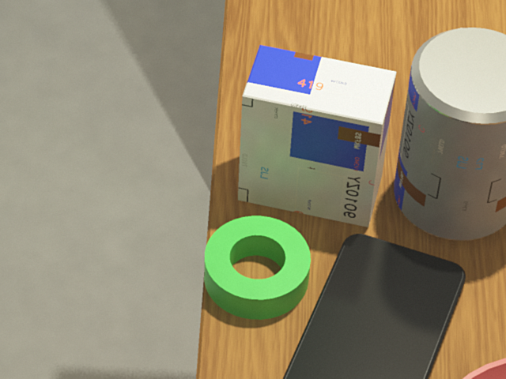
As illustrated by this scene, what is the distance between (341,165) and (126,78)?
0.969m

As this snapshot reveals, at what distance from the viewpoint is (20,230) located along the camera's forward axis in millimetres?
1816

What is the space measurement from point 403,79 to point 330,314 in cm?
20.0

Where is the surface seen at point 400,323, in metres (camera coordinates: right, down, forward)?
(0.083, 0.075, 0.998)

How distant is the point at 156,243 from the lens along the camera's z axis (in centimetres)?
181.2

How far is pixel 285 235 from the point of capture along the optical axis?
102.2 cm

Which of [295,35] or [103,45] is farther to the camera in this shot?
[103,45]

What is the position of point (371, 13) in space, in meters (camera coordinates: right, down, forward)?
(0.078, -0.116, 1.170)

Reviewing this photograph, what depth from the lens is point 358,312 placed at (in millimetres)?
1002

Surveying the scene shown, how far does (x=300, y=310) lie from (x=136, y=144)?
90.7 cm

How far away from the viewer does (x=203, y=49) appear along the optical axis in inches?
78.48

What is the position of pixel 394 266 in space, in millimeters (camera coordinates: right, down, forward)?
(81, 44, 1024)

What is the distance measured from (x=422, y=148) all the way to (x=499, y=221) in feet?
0.251

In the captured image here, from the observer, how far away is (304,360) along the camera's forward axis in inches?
38.56

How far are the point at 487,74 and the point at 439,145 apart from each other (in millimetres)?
47

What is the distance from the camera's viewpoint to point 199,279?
1.784m

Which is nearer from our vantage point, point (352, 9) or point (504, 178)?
point (504, 178)

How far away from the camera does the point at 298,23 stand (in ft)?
3.813

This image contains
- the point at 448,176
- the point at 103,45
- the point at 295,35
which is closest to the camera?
the point at 448,176

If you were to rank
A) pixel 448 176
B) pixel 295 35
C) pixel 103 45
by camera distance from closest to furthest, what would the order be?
pixel 448 176 < pixel 295 35 < pixel 103 45

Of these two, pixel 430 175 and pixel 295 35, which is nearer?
pixel 430 175

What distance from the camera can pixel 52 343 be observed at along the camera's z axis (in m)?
1.728

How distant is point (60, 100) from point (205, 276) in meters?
0.952
